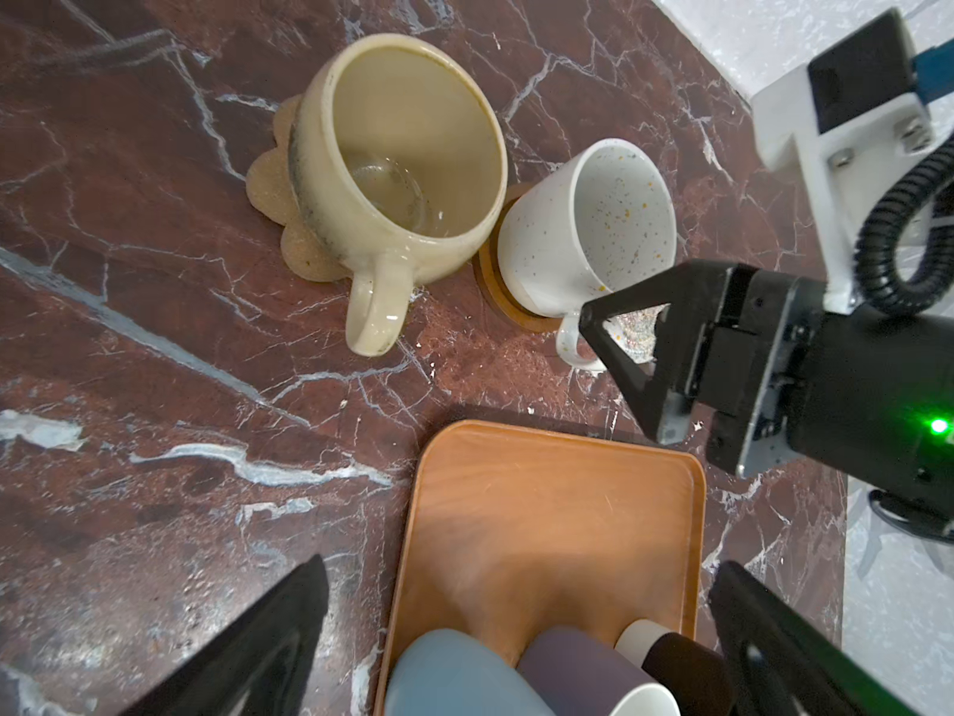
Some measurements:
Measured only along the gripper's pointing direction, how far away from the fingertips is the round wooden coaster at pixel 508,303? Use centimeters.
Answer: 22
